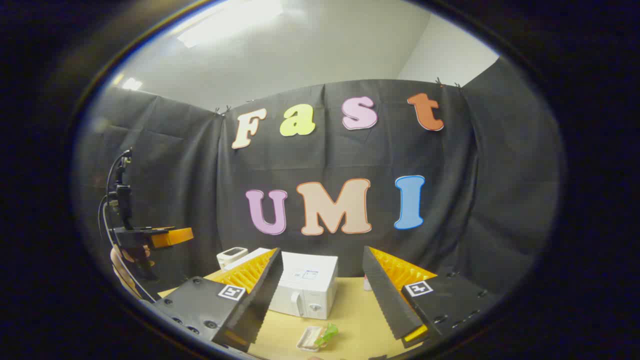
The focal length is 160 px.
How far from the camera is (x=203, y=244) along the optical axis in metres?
0.822

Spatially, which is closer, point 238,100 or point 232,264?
point 232,264

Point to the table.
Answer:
(360, 320)

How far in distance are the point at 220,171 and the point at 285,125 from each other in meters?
0.609

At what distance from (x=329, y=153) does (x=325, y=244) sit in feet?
1.762

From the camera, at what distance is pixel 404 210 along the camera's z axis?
27.72 inches

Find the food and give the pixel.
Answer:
(316, 336)

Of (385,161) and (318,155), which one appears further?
(318,155)

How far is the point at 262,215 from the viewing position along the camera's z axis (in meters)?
0.896

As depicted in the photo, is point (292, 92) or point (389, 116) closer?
point (389, 116)

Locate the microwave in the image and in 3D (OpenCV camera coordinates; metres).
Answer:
(304,289), at (-0.049, 0.385, 0.408)

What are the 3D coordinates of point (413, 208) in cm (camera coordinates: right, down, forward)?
(46.2, 13.9, 69.3)

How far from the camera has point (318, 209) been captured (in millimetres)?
807

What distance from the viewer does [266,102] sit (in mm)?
946

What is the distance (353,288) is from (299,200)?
60.2cm

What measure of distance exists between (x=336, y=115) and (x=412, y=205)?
0.664 meters

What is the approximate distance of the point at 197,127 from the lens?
84.5 centimetres

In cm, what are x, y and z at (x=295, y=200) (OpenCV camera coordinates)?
(-12.9, 10.4, 84.1)

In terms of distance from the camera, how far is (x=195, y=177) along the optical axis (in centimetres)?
84.7

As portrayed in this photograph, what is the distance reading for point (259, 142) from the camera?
93.0 centimetres
